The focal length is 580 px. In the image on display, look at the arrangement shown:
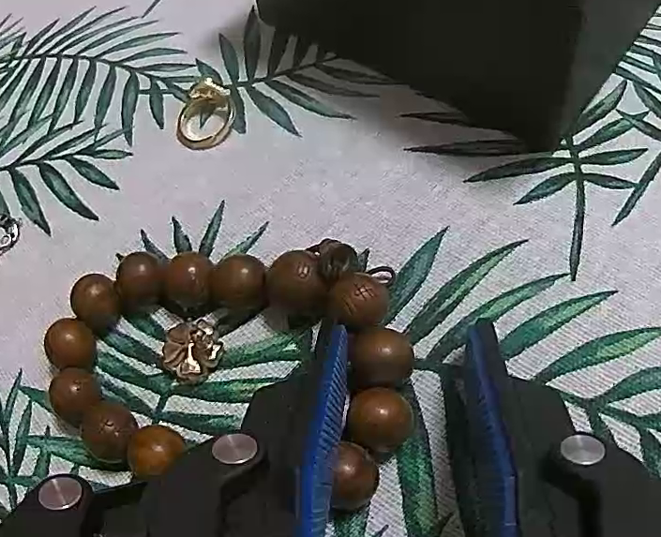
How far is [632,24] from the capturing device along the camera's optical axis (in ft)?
0.536

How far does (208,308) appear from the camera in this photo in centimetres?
14.5

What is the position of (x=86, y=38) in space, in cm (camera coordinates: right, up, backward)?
(-11.2, 9.8, -22.7)

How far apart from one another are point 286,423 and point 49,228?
119mm

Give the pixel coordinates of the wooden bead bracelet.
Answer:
(182, 277)

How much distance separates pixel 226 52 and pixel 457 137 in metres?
0.096

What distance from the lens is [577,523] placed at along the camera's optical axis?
0.224ft

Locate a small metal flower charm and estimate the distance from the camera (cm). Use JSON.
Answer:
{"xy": [192, 351], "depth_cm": 13.7}

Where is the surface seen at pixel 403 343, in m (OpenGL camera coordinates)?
(0.015, -0.016, -0.123)

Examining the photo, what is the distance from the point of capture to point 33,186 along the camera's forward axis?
17.9 centimetres

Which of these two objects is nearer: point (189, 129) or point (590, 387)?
point (590, 387)

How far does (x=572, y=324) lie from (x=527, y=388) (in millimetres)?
42

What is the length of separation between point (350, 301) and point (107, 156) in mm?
107

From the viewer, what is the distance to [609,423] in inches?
4.55

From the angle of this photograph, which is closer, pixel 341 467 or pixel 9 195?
pixel 341 467

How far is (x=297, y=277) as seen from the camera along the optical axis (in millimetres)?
131

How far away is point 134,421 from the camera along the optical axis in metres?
0.125

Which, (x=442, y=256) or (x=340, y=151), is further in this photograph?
(x=340, y=151)

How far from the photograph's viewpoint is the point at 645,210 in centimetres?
14.4
